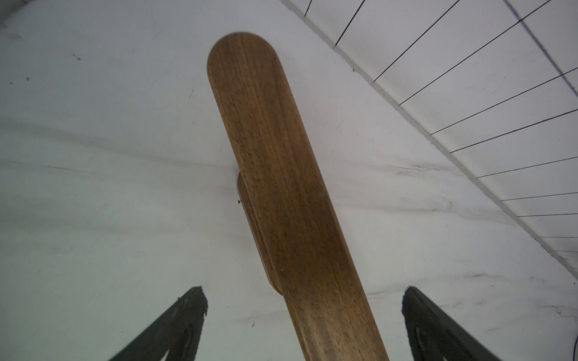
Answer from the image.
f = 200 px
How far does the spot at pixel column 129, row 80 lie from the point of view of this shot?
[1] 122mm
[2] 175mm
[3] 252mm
2
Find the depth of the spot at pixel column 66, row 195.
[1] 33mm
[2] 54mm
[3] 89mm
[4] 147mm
4
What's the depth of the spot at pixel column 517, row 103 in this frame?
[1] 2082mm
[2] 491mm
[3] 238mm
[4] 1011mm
3
